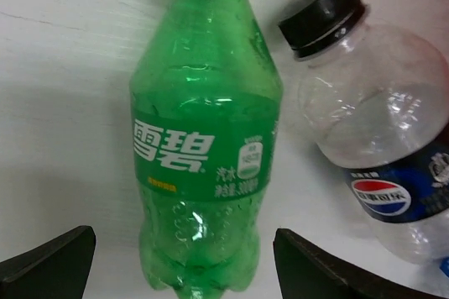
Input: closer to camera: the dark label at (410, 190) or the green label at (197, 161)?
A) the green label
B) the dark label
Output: A
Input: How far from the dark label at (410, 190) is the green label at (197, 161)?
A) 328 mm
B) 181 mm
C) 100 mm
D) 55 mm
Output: C
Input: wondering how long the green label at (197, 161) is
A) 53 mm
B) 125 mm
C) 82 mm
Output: A
